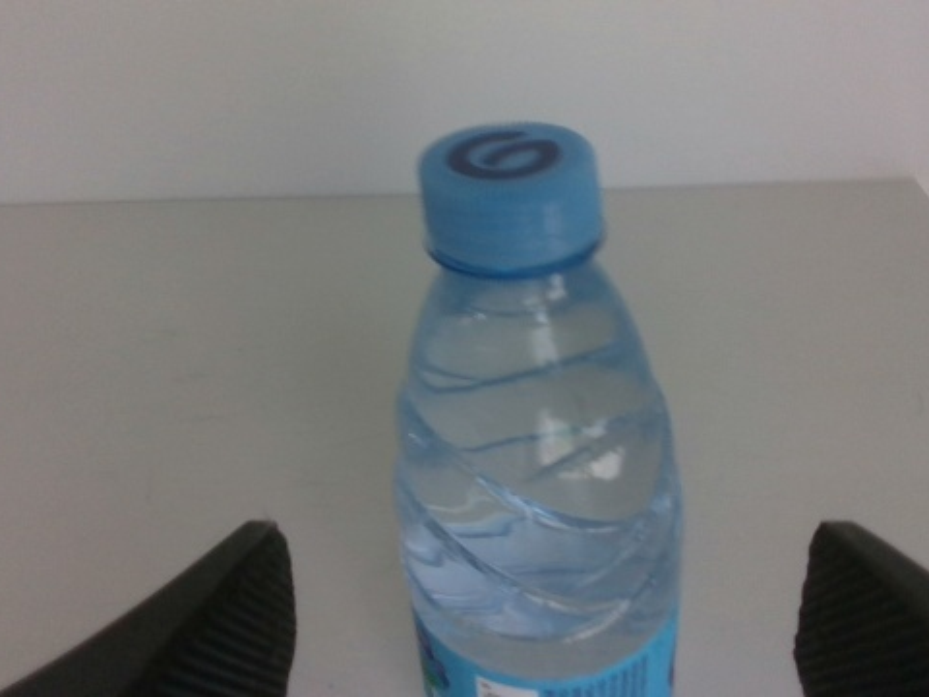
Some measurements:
(1) If the end effector travels 8.2 cm straight along where it's pointed, does it stop short of the bottle at <540, 436>?
Solution: No
